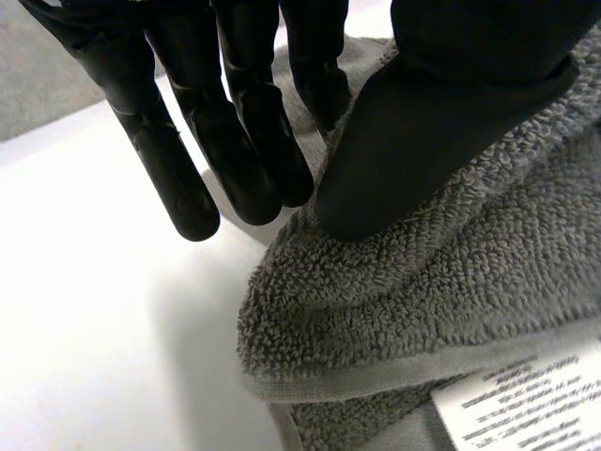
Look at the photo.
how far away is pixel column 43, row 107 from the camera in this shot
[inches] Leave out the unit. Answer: 23.7
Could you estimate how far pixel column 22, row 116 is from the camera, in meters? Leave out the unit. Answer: 0.591
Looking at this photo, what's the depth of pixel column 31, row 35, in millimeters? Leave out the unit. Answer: 560
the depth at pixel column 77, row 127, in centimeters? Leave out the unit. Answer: 57.6
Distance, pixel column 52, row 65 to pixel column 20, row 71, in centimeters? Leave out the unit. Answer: 4.5
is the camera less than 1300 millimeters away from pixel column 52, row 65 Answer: yes
